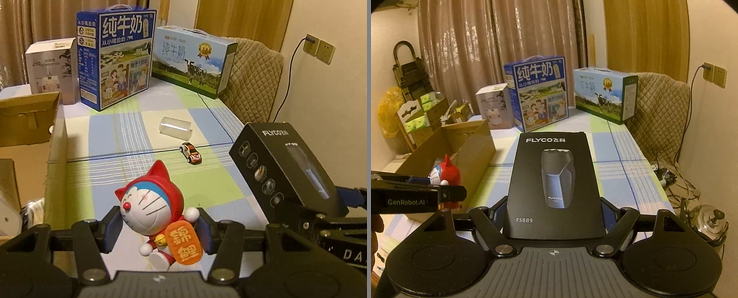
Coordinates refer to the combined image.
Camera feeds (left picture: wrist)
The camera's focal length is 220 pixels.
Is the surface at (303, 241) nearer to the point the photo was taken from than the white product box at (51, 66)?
yes
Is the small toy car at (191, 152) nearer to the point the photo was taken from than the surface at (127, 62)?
yes
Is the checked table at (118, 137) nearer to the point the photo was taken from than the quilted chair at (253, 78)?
yes
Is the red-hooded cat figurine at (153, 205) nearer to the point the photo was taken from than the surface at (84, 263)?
no
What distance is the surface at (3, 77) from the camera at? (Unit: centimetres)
121.0 centimetres from the camera.
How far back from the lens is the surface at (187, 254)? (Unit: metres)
0.124 metres or so.
